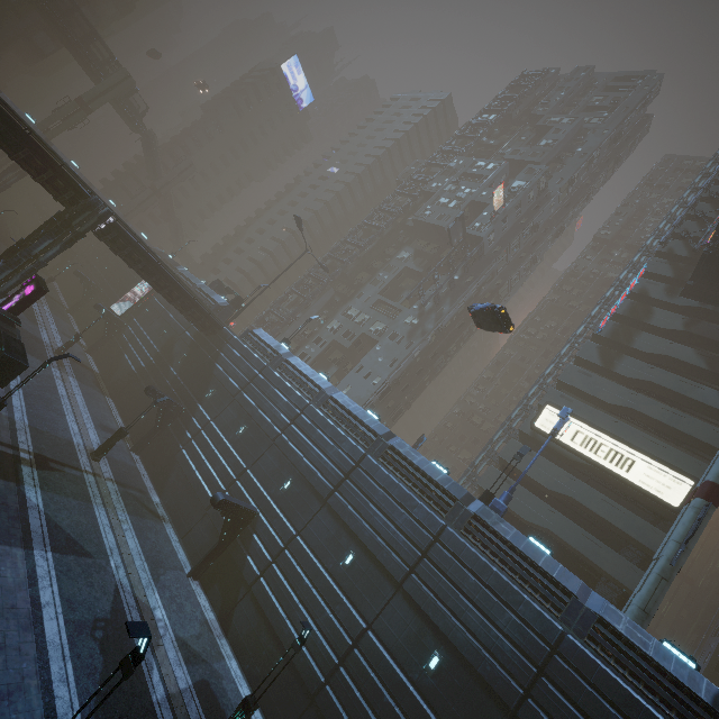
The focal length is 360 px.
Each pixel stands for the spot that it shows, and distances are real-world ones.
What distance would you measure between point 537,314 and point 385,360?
40846mm

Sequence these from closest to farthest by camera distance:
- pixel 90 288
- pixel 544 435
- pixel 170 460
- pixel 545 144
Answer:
pixel 170 460
pixel 544 435
pixel 90 288
pixel 545 144

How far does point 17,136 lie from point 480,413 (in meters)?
60.0

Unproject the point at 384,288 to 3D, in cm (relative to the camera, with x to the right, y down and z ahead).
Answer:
(357, -1009, 5084)

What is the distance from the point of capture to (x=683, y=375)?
3009 cm

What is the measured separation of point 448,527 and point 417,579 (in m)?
2.84

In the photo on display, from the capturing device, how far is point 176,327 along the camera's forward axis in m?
36.7

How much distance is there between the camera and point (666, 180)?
76.4m

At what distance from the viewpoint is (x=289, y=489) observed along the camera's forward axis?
22453 millimetres

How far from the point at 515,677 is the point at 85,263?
6923 centimetres

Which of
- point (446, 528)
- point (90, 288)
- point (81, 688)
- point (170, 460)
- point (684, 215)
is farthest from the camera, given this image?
point (90, 288)

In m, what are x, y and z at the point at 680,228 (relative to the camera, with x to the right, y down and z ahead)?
(30.28, -12.36, 33.94)

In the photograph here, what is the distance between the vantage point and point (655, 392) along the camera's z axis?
30109 mm

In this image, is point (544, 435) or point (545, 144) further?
point (545, 144)

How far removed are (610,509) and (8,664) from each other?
32.1 metres

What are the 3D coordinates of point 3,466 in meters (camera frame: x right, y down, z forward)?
(-16.43, 4.96, 16.61)

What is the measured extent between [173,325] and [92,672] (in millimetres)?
30383

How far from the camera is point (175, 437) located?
28.1 m

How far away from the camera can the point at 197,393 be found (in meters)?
30.3

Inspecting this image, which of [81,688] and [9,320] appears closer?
[81,688]

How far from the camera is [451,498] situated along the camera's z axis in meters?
19.3

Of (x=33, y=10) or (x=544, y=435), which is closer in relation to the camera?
(x=544, y=435)

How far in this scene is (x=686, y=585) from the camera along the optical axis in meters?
49.4
